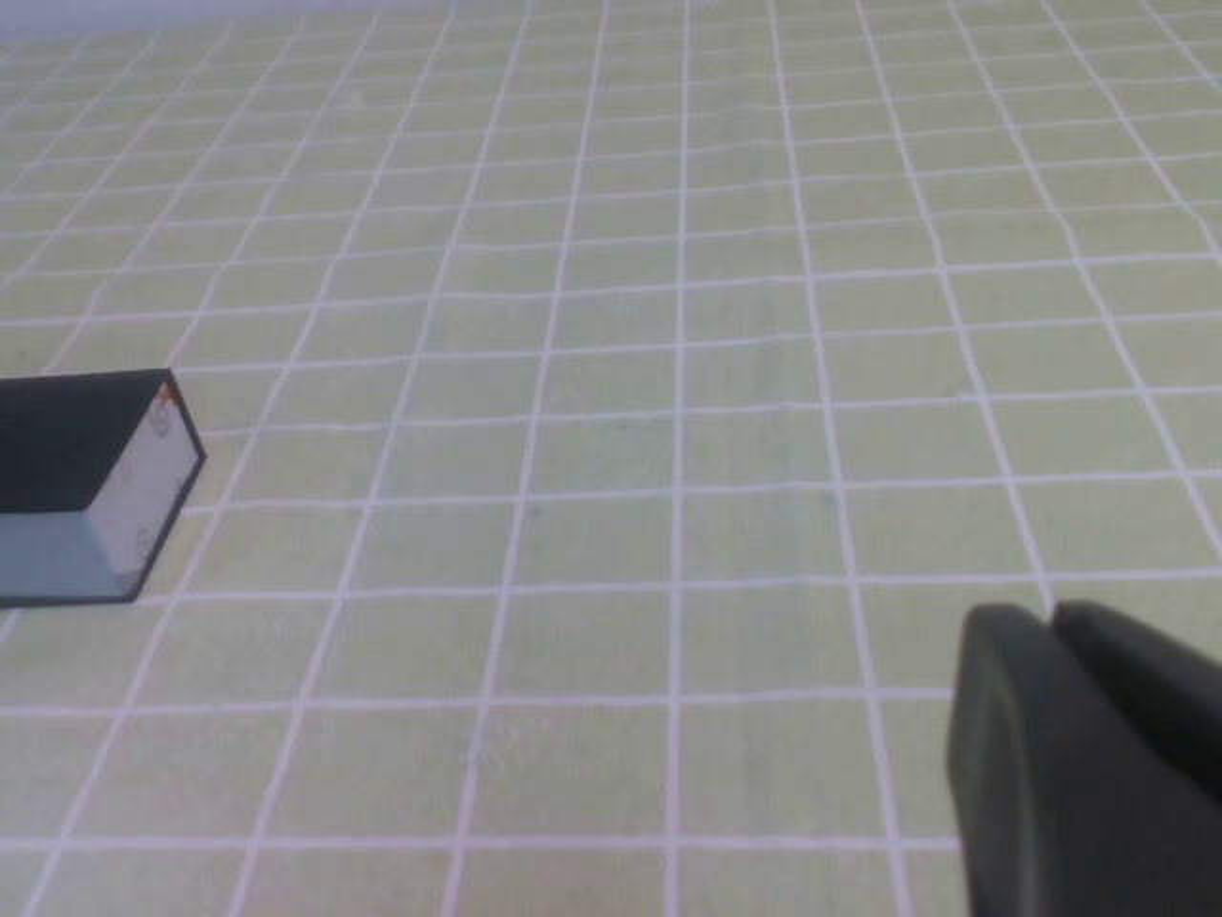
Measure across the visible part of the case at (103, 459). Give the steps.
True span ≈ 7.6 cm
Edge pixels: (103, 373), (103, 602)
Span in pixels = 602 - 373 = 229 px
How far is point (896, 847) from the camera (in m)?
0.270
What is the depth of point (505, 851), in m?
0.279
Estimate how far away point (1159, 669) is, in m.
0.098
